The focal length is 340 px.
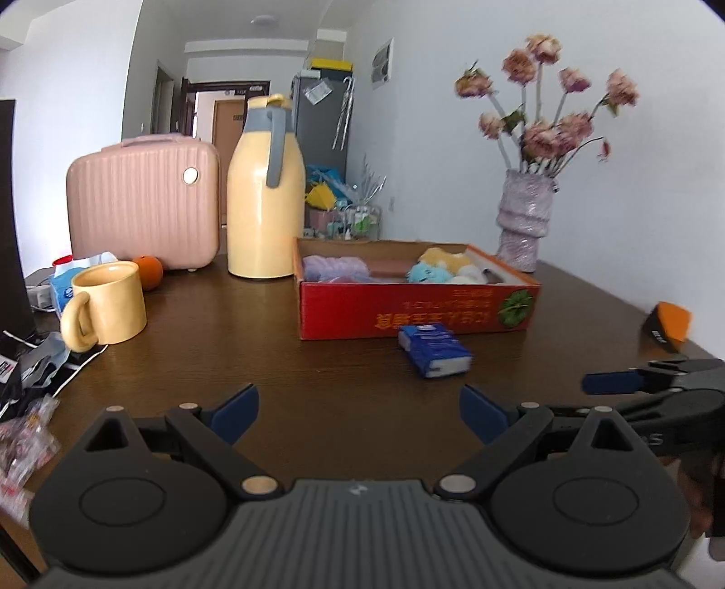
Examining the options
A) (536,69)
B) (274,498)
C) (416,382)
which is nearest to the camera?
(274,498)

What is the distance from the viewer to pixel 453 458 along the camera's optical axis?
0.236 m

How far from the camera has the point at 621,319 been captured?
0.527m

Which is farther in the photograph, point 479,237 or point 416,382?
point 479,237

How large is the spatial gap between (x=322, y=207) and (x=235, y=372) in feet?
8.361

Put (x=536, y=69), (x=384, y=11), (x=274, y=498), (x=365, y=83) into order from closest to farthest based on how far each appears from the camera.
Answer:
(x=274, y=498)
(x=536, y=69)
(x=384, y=11)
(x=365, y=83)

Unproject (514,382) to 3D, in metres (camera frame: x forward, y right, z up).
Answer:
(0.334, 0.167, -0.087)

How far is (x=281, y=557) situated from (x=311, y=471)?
19.7cm

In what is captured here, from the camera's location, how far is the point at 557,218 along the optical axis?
2.832 ft

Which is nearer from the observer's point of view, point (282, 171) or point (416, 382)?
point (416, 382)

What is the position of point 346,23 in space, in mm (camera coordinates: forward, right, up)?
(2720, -155, 2989)

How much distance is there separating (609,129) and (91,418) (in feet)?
3.659

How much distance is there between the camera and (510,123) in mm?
584

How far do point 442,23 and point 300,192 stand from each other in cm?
153.2

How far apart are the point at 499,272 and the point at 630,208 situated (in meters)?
0.474

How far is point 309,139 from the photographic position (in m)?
2.892

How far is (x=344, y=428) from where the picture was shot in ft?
0.862

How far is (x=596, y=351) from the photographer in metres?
0.403

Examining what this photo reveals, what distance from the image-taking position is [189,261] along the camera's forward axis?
21.64 inches

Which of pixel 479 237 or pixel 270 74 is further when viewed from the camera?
pixel 270 74

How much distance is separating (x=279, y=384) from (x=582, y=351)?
1.331 feet

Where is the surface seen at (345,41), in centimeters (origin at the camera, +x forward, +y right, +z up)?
(299.5, -17.9, 295.2)

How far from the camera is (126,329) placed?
0.335 meters
